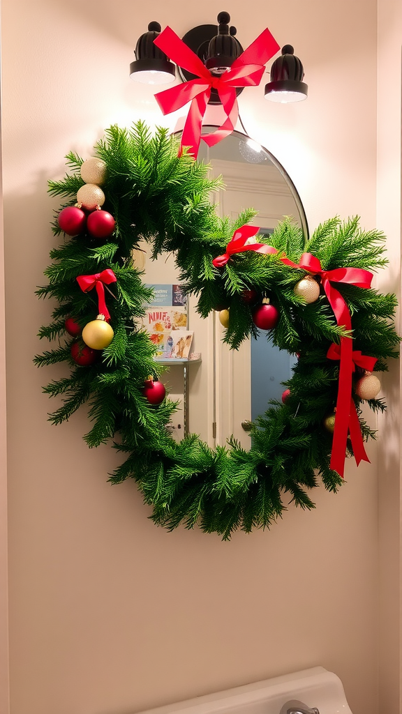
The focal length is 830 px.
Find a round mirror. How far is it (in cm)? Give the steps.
Position in the image: (213, 363)
Opposite edges: (207, 441), (245, 135)
Apparent span = sqrt((245 - 207)**2 + (441 - 135)**2) = 308 px
Actual span ~ 67.8 cm
Depth = focal length * actual span / apparent span = 830 * 67.8 / 308 = 182.7 cm
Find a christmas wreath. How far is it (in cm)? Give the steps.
Position in the image: (250, 299)
Opposite edges: (72, 153), (336, 491)
Apparent span = sqrt((336 - 72)**2 + (491 - 153)**2) = 429 px
Actual span ~ 90.1 cm
Depth = focal length * actual span / apparent span = 830 * 90.1 / 429 = 174.3 cm
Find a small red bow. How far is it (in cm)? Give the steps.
Position in the image: (208, 81)
Opposite edges: (162, 113), (269, 33)
Apparent span = sqrt((269 - 162)**2 + (113 - 33)**2) = 134 px
Actual span ~ 27.5 cm
Depth = focal length * actual span / apparent span = 830 * 27.5 / 134 = 170.3 cm
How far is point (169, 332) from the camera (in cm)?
178.4
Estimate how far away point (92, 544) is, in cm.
177.1
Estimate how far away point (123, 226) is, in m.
1.704
